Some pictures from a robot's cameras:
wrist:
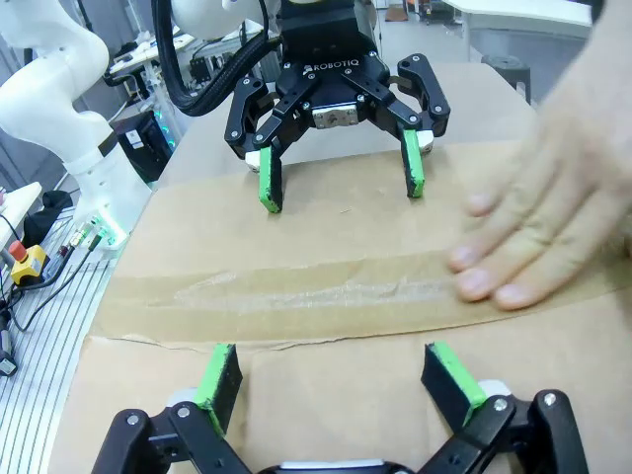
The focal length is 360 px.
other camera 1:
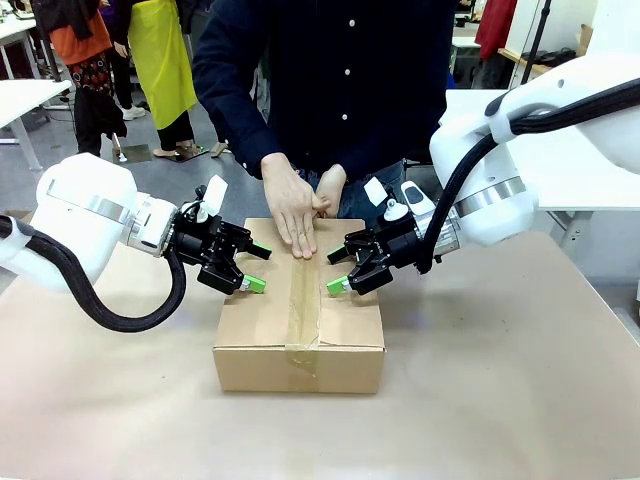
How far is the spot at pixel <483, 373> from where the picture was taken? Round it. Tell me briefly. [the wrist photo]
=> About 12 centimeters from the camera.
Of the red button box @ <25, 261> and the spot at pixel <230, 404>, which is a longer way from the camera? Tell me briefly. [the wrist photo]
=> Looks like the red button box @ <25, 261>.
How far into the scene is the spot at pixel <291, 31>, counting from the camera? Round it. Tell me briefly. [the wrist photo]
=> Estimated at 20 centimeters.
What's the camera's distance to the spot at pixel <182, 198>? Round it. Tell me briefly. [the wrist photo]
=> It's 26 centimeters away.
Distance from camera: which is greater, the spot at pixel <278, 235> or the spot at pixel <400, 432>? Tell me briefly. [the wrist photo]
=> The more distant is the spot at pixel <278, 235>.
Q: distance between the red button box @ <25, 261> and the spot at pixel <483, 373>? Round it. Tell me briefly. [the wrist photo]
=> roughly 85 centimeters
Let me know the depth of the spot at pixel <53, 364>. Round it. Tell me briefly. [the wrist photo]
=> About 47 centimeters.
